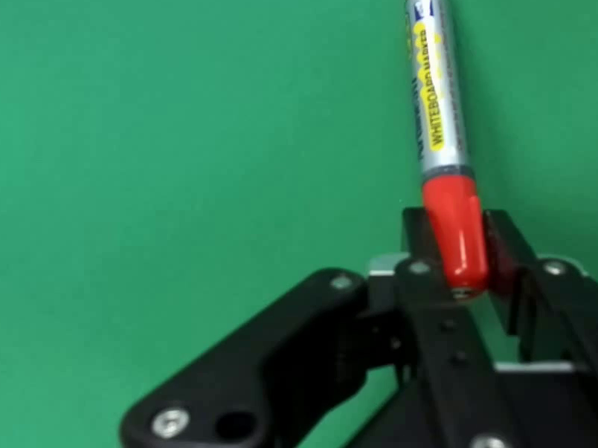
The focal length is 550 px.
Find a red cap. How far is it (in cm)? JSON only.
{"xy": [451, 201], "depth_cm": 17.1}
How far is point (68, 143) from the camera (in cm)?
31.4
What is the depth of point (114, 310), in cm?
27.6
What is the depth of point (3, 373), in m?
0.30
